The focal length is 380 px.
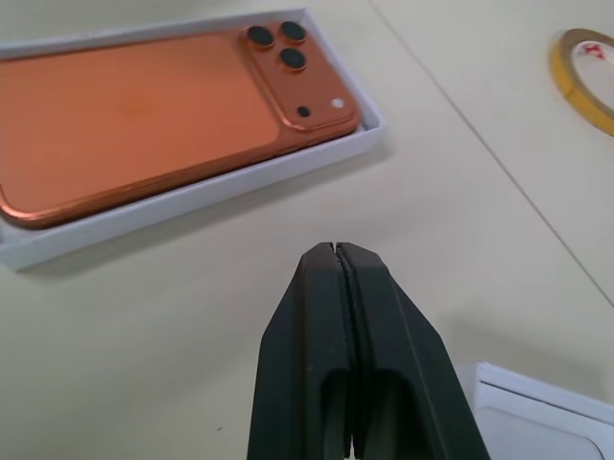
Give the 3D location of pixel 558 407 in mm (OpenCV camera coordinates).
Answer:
(121, 84, 177)

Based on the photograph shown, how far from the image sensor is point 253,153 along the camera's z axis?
6.99 inches

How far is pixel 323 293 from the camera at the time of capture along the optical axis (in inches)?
2.76

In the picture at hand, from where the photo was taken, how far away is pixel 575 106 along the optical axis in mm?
294

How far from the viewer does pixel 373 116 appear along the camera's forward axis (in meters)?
0.219

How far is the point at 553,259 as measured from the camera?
22.5 centimetres

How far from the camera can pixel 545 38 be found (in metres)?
0.328

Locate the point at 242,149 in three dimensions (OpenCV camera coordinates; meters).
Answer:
(-0.028, -0.038, 0.176)

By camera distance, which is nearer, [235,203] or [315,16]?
[235,203]

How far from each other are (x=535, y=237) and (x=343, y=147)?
132mm

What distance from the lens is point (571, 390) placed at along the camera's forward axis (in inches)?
7.25

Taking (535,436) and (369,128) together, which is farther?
(369,128)

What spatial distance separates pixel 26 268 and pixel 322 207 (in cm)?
13.3

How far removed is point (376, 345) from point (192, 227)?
13.2cm

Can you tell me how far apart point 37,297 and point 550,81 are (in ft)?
1.220

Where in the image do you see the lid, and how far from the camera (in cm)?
[536, 422], 17.1 cm

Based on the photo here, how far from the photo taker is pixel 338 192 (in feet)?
0.672

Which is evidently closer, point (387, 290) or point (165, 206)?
point (387, 290)
